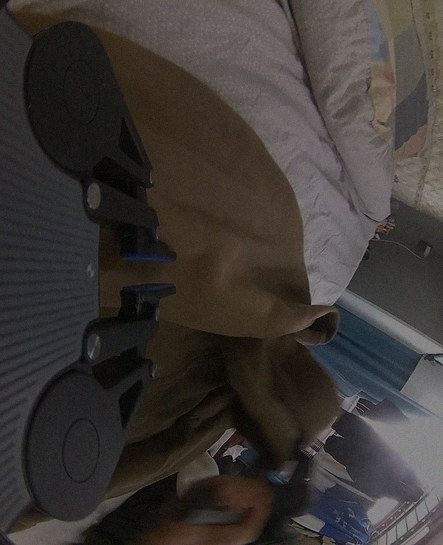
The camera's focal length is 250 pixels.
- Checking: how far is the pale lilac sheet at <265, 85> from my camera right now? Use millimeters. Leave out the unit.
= 214
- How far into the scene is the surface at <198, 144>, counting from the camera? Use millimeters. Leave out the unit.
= 157
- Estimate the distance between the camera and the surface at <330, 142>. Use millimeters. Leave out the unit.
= 387
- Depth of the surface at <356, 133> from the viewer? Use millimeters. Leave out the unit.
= 323
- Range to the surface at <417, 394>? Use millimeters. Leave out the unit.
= 1605
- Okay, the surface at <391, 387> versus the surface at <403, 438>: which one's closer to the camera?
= surface at <403, 438>
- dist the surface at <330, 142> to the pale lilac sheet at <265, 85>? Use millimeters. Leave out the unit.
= 230
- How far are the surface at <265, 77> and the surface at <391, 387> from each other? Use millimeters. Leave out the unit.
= 2445
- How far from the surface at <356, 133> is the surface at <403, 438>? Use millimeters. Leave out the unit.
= 2292
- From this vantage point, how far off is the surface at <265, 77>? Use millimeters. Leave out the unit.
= 210
